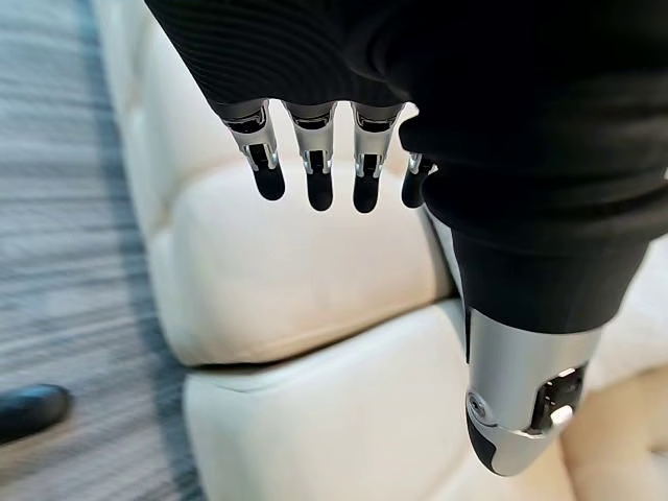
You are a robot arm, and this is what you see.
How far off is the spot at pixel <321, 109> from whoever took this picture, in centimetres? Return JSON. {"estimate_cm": 12.1}
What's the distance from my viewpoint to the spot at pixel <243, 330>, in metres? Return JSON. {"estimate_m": 0.303}
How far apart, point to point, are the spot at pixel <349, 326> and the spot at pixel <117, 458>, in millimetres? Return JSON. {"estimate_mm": 445}
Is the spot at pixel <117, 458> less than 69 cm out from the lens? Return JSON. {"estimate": true}
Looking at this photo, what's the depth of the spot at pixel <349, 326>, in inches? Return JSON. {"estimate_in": 13.8}
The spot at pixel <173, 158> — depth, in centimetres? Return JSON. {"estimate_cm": 32.7}
